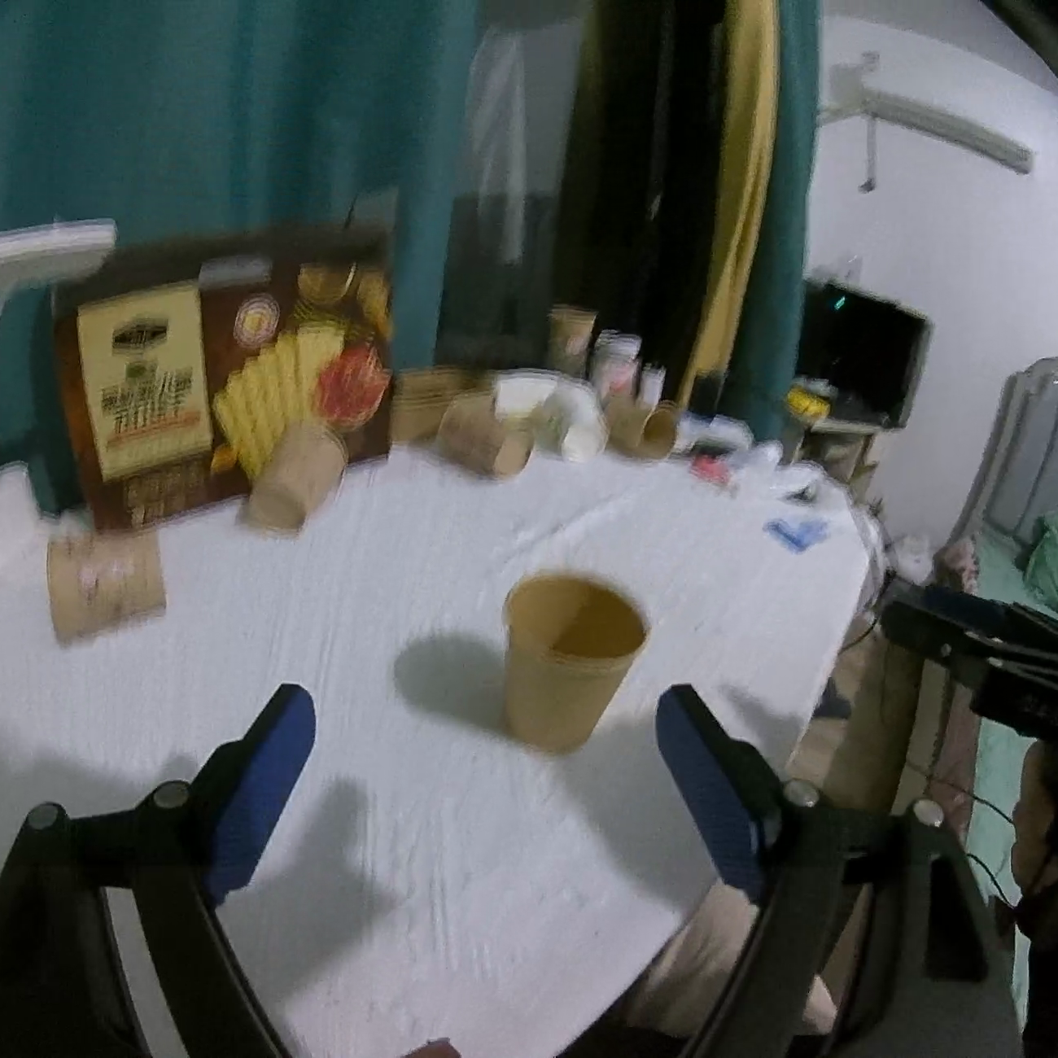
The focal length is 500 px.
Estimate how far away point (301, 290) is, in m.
0.394
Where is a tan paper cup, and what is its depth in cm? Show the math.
Location: (577, 633)
Opposite edges: (510, 732), (597, 582)
Apparent span = √((597 − 510)² + (732 − 582)²) = 173 px
Physical span ≈ 9.4 cm
Depth = focal length × physical span ÷ apparent span = 500 × 9.4 ÷ 173 = 27.2 cm
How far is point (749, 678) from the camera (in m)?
0.312
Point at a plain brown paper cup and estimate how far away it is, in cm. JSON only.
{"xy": [644, 431], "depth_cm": 62.1}
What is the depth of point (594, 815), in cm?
22.8
